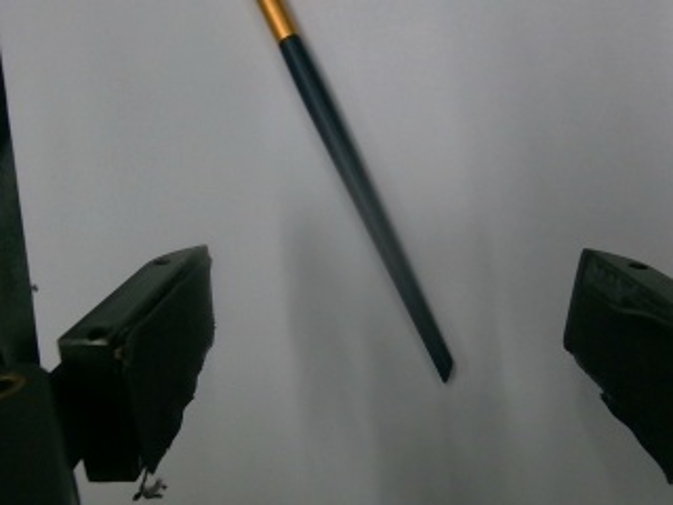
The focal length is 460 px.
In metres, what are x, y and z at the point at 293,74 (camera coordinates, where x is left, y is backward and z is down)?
(0.013, -0.135, -0.053)

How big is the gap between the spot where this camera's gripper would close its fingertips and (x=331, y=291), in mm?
29

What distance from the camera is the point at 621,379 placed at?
0.077m

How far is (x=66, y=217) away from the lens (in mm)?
150

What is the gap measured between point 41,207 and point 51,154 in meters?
0.018

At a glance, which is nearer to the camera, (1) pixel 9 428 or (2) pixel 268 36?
(1) pixel 9 428

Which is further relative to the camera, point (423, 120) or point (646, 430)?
point (423, 120)

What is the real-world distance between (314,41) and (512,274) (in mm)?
92

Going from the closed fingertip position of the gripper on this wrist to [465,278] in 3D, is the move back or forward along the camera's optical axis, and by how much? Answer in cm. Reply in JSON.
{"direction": "forward", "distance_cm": 2.1}

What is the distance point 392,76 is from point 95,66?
9.7 centimetres

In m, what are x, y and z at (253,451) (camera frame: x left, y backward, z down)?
(0.025, -0.139, 0.060)

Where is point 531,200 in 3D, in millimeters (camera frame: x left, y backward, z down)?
(-56, -131, -15)

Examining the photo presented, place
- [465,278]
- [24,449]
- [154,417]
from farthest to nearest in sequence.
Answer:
[465,278] > [154,417] > [24,449]

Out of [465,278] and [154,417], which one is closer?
[154,417]

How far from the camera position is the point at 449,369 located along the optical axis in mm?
131

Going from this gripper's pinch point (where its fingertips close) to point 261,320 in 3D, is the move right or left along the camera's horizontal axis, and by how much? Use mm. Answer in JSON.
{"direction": "left", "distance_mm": 33}

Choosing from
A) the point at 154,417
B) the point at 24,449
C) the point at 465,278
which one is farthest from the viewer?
the point at 465,278

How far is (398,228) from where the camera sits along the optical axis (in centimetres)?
13.6

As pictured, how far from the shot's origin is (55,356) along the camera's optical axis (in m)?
0.146

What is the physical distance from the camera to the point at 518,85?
0.132m

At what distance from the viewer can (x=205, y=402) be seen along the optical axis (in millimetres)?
142

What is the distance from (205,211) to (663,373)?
122 mm

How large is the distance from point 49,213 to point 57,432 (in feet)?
0.395

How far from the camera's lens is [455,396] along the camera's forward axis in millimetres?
132

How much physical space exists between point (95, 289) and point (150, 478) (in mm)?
62

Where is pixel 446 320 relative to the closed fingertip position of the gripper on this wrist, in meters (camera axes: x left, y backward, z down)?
(-0.022, -0.021, 0.014)

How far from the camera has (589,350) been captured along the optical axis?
86 millimetres
